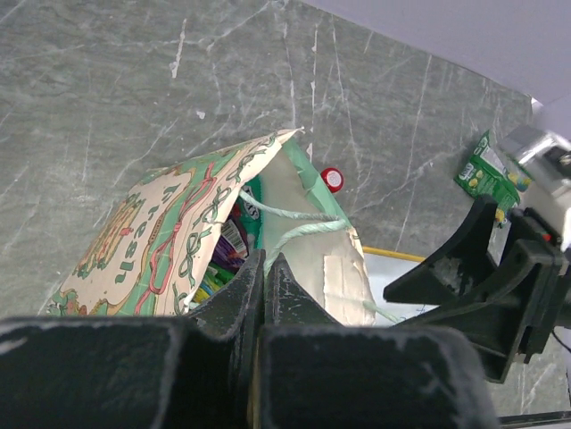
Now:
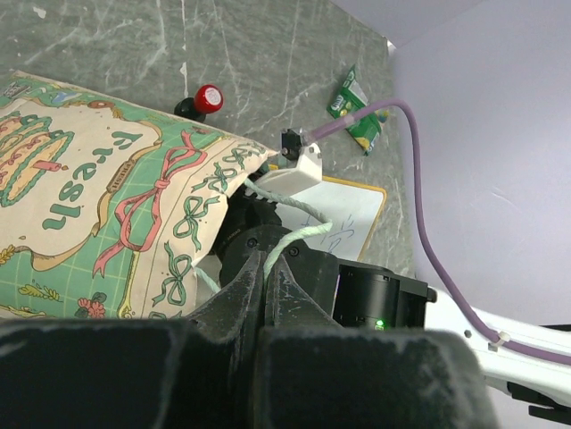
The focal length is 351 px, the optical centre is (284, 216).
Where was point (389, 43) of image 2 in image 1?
[534, 100]
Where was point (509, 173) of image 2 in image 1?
out of view
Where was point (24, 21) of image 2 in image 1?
[189, 122]
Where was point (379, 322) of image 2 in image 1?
out of view
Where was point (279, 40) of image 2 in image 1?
[404, 113]
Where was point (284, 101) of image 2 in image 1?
[406, 173]
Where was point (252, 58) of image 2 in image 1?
[376, 133]
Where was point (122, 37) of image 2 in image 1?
[260, 126]
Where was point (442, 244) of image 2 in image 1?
out of view
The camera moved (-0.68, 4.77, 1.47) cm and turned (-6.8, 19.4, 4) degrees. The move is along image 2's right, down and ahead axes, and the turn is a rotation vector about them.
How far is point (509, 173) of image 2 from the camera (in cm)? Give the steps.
Same point in image 1: out of view, so can't triangulate
Depth ≈ 75.7 cm
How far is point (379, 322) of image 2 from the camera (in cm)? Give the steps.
Same point in image 1: out of view, so can't triangulate
Depth ≈ 26.2 cm
